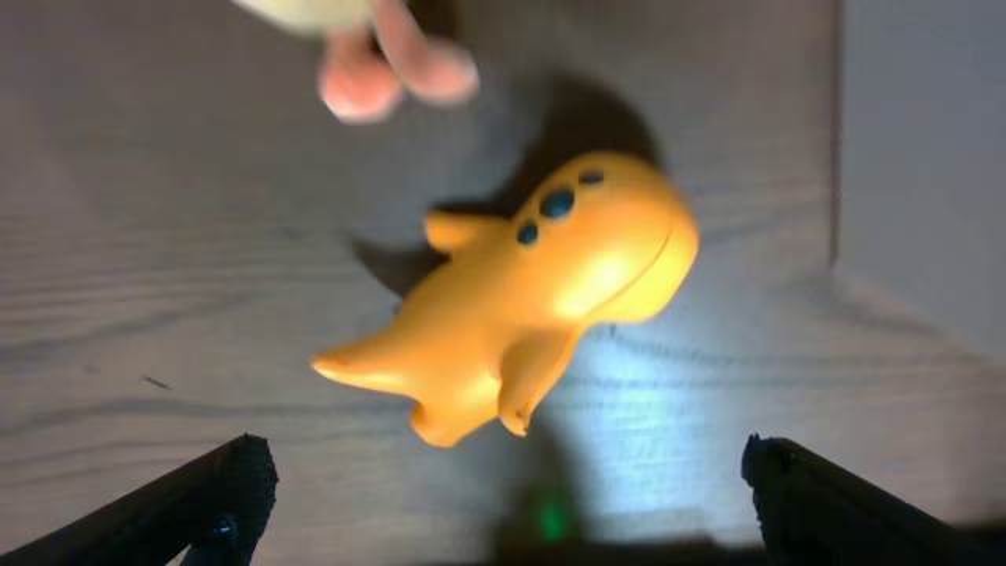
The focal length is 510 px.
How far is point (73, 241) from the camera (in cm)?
23.9
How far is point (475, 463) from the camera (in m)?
0.284
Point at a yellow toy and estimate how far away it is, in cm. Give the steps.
Pixel: (568, 268)
Edges: (400, 394), (648, 166)
Size in the image = √((648 - 400)² + (394 - 166)²) = 337 px
Real size ≈ 12.4 cm
Depth = focal length · real size / size in the image = 510 · 12.4 / 337 = 18.8 cm
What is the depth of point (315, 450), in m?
0.282
